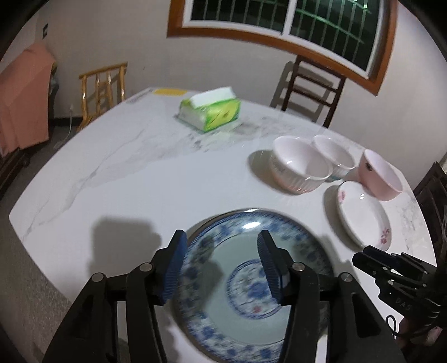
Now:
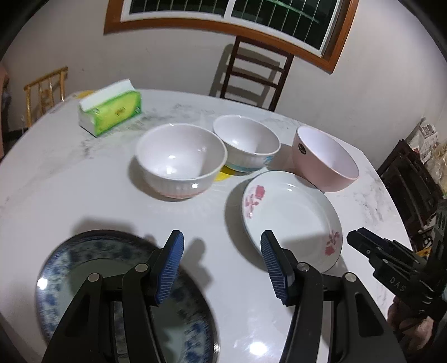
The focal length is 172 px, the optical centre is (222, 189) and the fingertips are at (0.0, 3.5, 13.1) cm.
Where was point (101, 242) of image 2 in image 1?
[254, 218]
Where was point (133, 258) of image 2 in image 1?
[280, 232]
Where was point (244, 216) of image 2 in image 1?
[341, 209]
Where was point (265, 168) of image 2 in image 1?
[343, 179]
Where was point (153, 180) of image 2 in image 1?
[286, 176]
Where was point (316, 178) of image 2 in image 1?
[375, 189]
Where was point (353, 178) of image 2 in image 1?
[400, 191]
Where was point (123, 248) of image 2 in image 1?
[272, 223]
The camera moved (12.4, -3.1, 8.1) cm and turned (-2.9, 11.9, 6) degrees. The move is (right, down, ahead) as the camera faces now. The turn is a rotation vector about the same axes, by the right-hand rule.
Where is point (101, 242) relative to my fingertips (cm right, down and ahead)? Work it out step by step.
Same point in image 1: (254, 218)
Lens distortion: too large to triangulate
Depth by eye ~ 14.0 cm
Right of the camera ~ -12.6 cm
Down from the camera ~ 5.5 cm
Offset = (right, down, depth) - fingertips = (-12.6, 5.5, 14.0) - (0.0, 3.5, 13.1) = (-12.6, 2.0, 0.9) cm
If I closed now, would that point be between the fingertips? no
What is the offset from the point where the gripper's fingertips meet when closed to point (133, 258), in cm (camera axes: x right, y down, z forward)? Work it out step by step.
Same point in image 1: (280, 232)
Lens distortion: too large to triangulate
Depth by eye ~ 14.5 cm
Right of the camera ~ -8.8 cm
Down from the camera ~ 6.9 cm
Offset = (right, down, depth) - fingertips = (-8.8, 6.9, 14.5) - (0.0, 3.5, 13.1) = (-8.8, 3.4, 1.4) cm
If I closed now, would that point be between the fingertips? no
